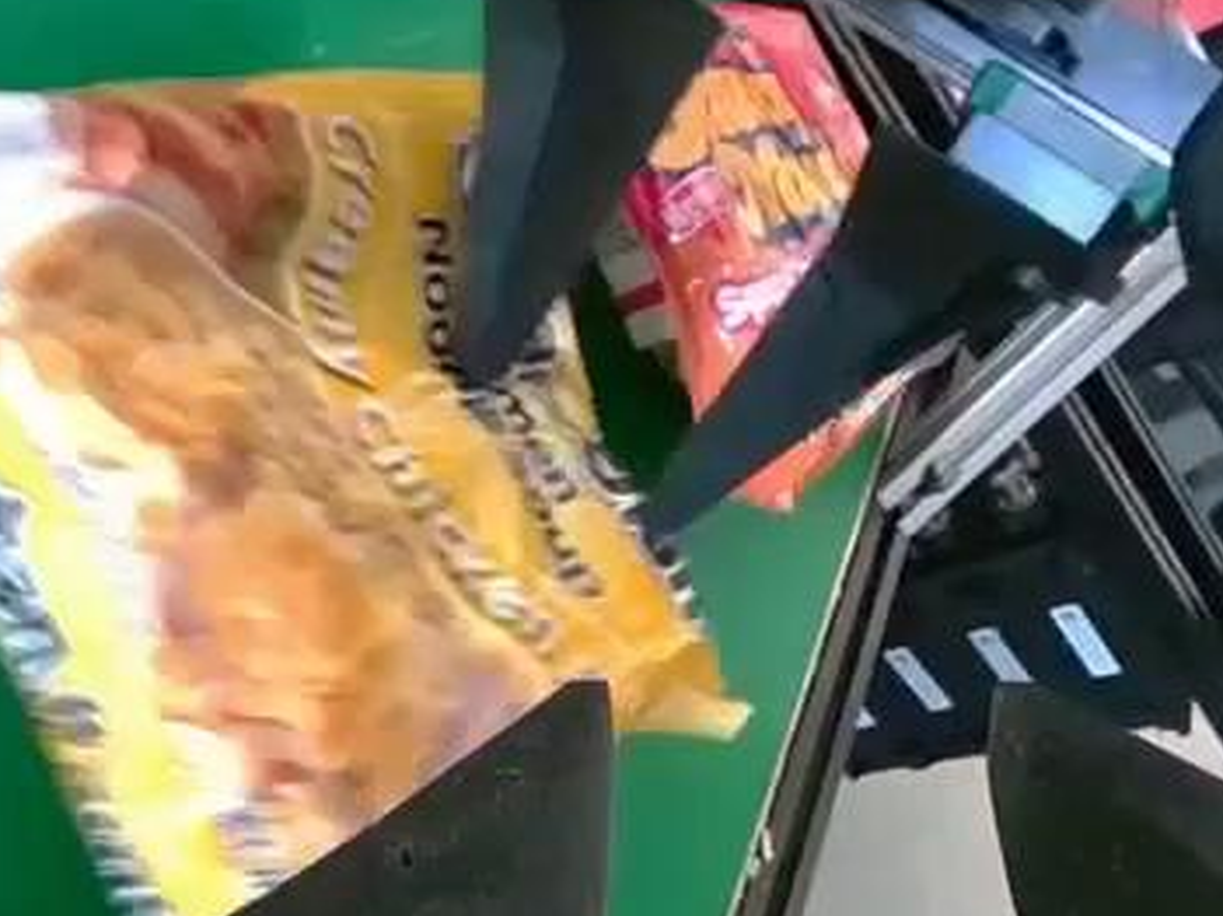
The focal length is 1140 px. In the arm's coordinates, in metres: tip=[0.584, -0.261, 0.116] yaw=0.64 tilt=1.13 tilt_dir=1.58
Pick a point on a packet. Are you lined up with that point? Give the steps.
Packet: pixel (239, 491)
Going straight down, the gripper lands at: (251, 854)
Error right in the picture ≈ -0.028 m
Error up in the picture ≈ 0.037 m
Picture right, in the arm's axes = (cos(yaw), sin(yaw)) = (cos(0.64), sin(0.64)) = (0.802, 0.597)
Picture up, in the arm's axes = (-sin(yaw), cos(yaw)) = (-0.597, 0.802)
Move = error right · picture right + error up · picture up = -0.028 · (0.802, 0.597) + 0.037 · (-0.597, 0.802) = (-0.045, 0.013) m
Goal = tip + move = (0.584, -0.261) + (-0.045, 0.013) = (0.539, -0.248) m
Distance to move = √((-0.045)² + 0.013²) = 0.047 m
Lined up (within 0.02 m)? 0.047 ≥ 0.02, so no
